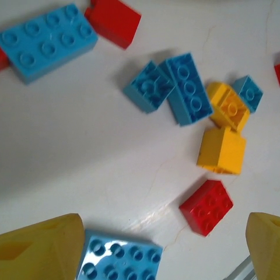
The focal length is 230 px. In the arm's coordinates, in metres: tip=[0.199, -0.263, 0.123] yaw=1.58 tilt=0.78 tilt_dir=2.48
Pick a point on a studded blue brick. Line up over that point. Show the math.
Studded blue brick: at (119, 259)
Going straight down, the gripper lands at: (94, 199)
Error right in the image ≈ 0.016 m
Error up in the image ≈ -0.044 m
Image right, in the arm's axes = (cos(yaw), sin(yaw)) = (cos(1.58), sin(1.58)) = (-0.009, 1.000)
Image up, in the arm's axes = (-sin(yaw), cos(yaw)) = (-1.000, -0.009)
Move = error right × image right + error up × image up = 0.016 × (-0.009, 1.000) + (-0.044) × (-1.000, -0.009) = (0.044, 0.016) m
New position = tip + move = (0.199, -0.263) + (0.044, 0.016) = (0.243, -0.247) m
Length of the move = √(0.044² + 0.016²) = 0.047 m
Lined up before moving (within 0.02 m)? 0.047 ≥ 0.02, so no
